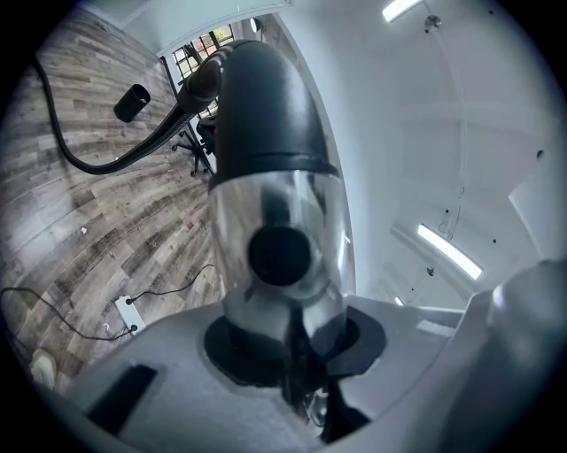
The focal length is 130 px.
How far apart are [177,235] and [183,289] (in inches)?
17.30

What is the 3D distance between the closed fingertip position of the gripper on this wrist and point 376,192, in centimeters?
336.0

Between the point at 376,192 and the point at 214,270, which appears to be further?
the point at 376,192

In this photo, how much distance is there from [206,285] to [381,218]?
151.65 inches

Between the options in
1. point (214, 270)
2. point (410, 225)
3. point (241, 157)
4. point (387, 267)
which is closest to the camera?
point (241, 157)

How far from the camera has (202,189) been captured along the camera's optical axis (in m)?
1.526

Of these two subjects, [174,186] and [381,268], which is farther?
[381,268]

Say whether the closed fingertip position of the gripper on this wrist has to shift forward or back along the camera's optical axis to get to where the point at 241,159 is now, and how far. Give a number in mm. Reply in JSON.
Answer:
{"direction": "back", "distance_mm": 57}

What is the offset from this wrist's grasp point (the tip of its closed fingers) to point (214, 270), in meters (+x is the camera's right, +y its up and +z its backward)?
(-0.749, -0.412, -1.115)

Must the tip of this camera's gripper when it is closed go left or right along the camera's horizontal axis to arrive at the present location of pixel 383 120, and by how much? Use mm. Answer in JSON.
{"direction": "right", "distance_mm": 1807}

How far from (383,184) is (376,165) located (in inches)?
20.83

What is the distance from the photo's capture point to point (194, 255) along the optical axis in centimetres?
103.7

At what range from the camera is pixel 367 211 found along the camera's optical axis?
293.0 cm

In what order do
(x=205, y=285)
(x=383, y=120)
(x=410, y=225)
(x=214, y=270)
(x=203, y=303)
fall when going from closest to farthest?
1. (x=203, y=303)
2. (x=205, y=285)
3. (x=214, y=270)
4. (x=383, y=120)
5. (x=410, y=225)

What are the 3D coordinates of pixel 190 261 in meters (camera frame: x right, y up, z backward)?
(-0.820, -0.309, -0.957)

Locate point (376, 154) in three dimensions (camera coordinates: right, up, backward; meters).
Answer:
(1.782, 1.413, -2.207)

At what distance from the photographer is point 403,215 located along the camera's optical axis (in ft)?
9.056

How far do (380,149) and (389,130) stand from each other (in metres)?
0.441

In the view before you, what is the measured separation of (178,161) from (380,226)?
4.329 meters

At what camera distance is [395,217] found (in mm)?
3100

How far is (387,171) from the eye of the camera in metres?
2.410

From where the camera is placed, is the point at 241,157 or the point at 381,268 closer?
the point at 241,157

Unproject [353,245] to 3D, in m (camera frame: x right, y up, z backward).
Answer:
(1.786, -0.572, -3.435)

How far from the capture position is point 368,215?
299.1 centimetres

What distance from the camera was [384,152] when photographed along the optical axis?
218.8 centimetres

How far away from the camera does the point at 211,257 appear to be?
49.32 inches

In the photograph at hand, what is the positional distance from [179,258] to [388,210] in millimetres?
4084
